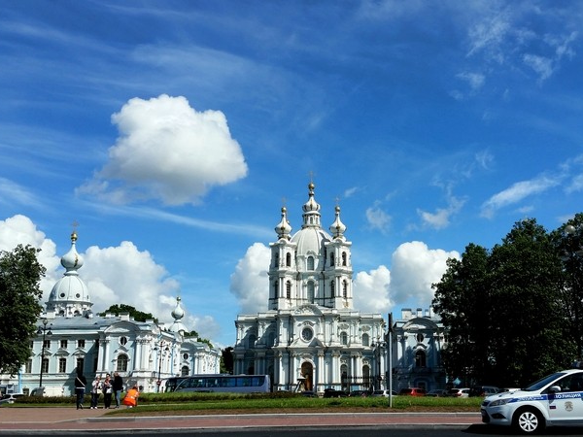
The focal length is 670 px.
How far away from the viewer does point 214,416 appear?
72.6 ft

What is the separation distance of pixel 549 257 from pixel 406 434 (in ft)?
114

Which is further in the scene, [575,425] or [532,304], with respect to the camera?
[532,304]

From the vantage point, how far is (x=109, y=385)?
31607mm

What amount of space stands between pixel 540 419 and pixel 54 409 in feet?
78.1

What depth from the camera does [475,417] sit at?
20374mm

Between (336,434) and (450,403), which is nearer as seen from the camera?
(336,434)

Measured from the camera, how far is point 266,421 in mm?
20150

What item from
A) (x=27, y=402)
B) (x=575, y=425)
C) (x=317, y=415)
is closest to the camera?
(x=575, y=425)

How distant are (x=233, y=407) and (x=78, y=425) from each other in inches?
250

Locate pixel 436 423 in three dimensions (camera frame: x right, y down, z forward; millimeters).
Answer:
(4118, 5824, 18832)

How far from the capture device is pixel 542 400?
16.2 metres

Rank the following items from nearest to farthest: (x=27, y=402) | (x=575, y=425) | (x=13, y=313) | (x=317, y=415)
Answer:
(x=575, y=425) → (x=317, y=415) → (x=27, y=402) → (x=13, y=313)

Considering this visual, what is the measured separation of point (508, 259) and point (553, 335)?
635 cm

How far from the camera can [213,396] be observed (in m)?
41.0

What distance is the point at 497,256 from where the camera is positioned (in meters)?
50.2

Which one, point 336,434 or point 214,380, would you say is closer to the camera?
point 336,434

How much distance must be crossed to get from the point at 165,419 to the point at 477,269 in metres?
34.9

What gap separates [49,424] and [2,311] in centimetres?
3296

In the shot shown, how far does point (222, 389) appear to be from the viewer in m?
52.2

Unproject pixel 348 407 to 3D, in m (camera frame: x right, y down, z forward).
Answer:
(1.98, 6.57, 23.29)

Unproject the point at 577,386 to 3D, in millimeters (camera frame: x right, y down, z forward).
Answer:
(7086, 4153, 16274)

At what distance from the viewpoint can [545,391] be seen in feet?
53.2
